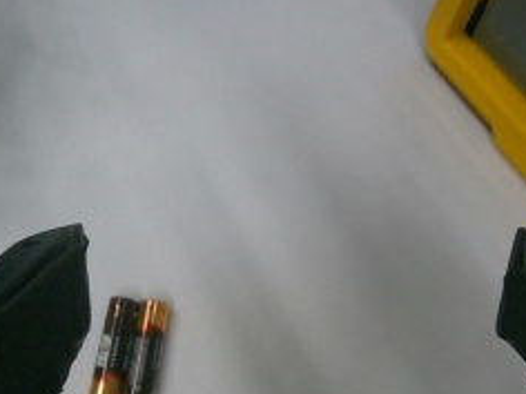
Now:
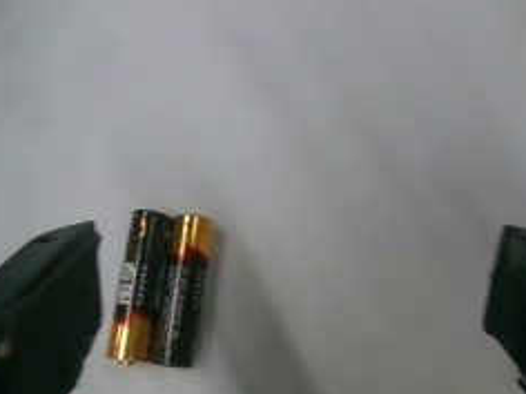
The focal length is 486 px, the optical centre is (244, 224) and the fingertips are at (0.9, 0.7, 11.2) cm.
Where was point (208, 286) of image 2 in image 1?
[164, 353]
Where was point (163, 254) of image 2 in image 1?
[131, 330]
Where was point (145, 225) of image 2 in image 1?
[119, 308]
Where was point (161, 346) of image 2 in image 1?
out of view
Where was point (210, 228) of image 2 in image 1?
[165, 309]
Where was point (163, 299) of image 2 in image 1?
[130, 362]
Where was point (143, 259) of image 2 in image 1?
[116, 332]
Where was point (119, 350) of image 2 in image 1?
out of view
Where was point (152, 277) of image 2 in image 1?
[122, 346]
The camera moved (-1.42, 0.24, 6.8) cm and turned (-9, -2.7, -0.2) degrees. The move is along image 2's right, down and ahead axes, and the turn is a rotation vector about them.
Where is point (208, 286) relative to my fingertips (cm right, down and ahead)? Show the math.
In image 1: (164, 353)
Lens distortion: small
With the camera's turn undone = (164, 353) rotated by (9, 2.7, 0.2) degrees = (189, 273)
Shift in x = 189 - 208 = -19 px
Pixels from centre = 189 - 244 = -55 px
Depth = (focal length * move right - pixels from centre * move ahead) / shift = (486 * (-1.42) - (-55) * 6.8) / (-19) = (-690.12 - (-374)) / (-19) = -316.12 / (-19) = 16.6 cm
Right of the camera = (x - centre x) * depth / focal length = (208 - 244) * 16.6 / 486 = -1.2 cm
Down from the camera = (y - centre y) * depth / focal length = (286 - 224) * 16.6 / 486 = 2.1 cm
Offset = (right, down, depth) - fingertips = (-1.2, 2.1, 16.6) - (0.9, 0.7, 11.2) = (-2.1, 1.4, 5.4) cm
Is that point where the fingertips would close? no
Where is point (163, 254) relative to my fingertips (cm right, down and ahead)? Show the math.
In image 1: (131, 330)
Lens distortion: small
With the camera's turn undone = (131, 330) rotated by (9, 2.7, 0.2) degrees = (157, 251)
Shift in x = 157 - 163 = -6 px, too small to triangulate
Estimated depth: about 16.0 cm
Right of the camera = (x - centre x) * depth / focal length = (163 - 244) * 16.0 / 486 = -2.7 cm
Down from the camera = (y - centre y) * depth / focal length = (254 - 224) * 16.0 / 486 = 1.0 cm
Offset = (right, down, depth) - fingertips = (-2.7, 1.0, 16.0) - (0.9, 0.7, 11.2) = (-3.6, 0.3, 4.8) cm
Is that point where the fingertips would close? no
